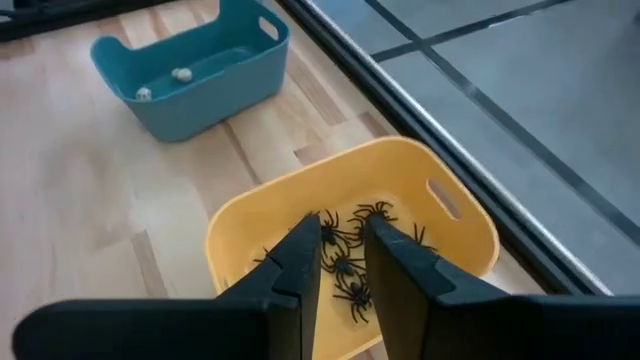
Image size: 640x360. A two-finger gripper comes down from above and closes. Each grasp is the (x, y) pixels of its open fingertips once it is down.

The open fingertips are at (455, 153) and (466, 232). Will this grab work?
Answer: No

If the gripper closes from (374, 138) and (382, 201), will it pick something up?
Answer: Yes

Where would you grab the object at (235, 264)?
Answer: [[327, 226], [328, 147]]

